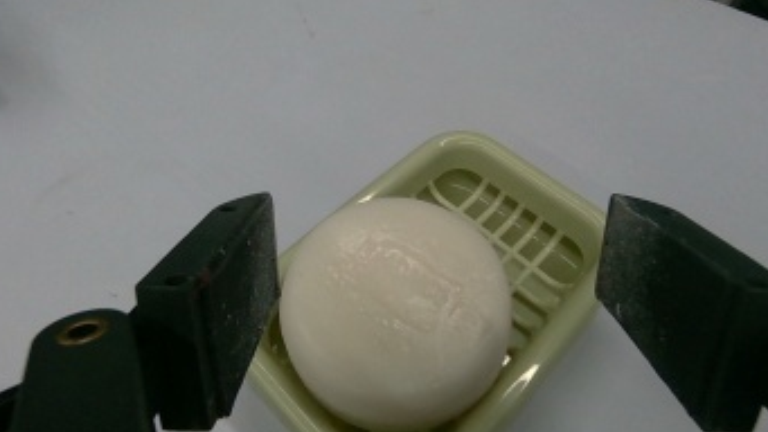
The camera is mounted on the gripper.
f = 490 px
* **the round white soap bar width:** 6.3 cm.
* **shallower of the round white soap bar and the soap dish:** The round white soap bar.
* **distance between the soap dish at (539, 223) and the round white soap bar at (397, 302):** 7.7 cm.
